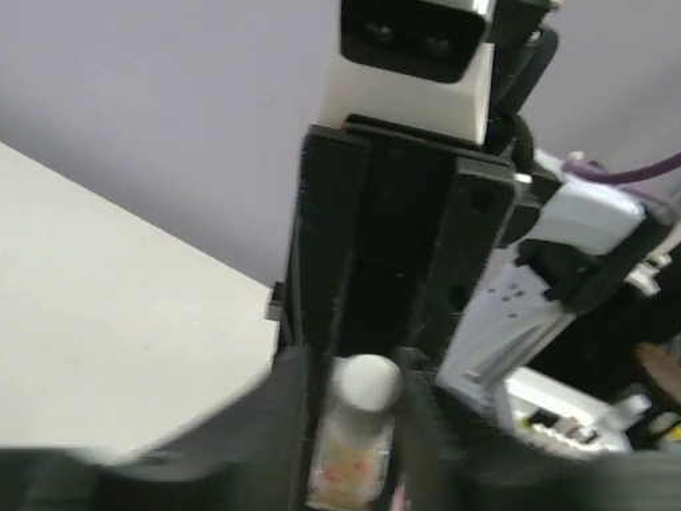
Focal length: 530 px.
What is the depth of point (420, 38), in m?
0.152
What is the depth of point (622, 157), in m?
0.705
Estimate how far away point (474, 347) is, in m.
0.546
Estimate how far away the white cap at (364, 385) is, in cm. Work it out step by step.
Real size: about 1.4 cm
Edge pixels: (360, 410), (371, 355)
Size in the image = sqrt((371 - 360)^2 + (410 - 355)^2) = 56 px
Depth = focal length * real size / size in the image = 530 * 1.4 / 56 = 13.2 cm
